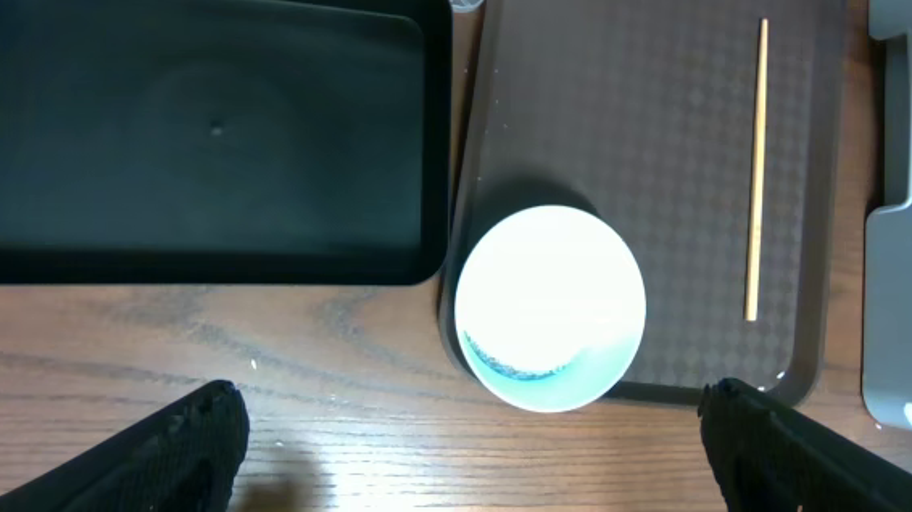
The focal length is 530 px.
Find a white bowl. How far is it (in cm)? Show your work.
Pixel: (551, 293)
Edges: (550, 206), (550, 411)
Apparent span = 411 - 206 = 205 px
Physical span ≈ 12.3 cm
Distance from the camera = focal length * physical span / apparent span = 530 * 12.3 / 205 = 31.8 cm
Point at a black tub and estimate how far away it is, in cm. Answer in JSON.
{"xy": [200, 82], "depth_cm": 30.8}
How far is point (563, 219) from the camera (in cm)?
32.4
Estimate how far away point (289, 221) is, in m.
0.315
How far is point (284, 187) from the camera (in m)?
0.316
